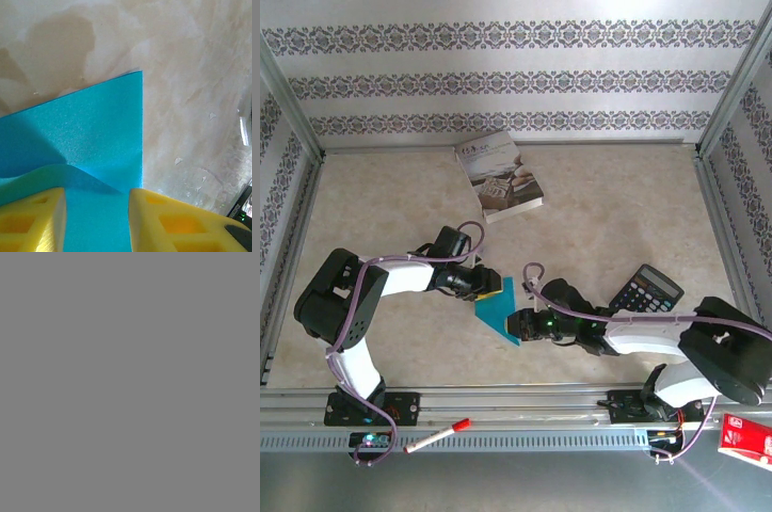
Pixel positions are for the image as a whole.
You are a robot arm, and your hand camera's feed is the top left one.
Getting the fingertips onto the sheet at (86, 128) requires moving 0 cm left, 3 cm up and 1 cm forward.
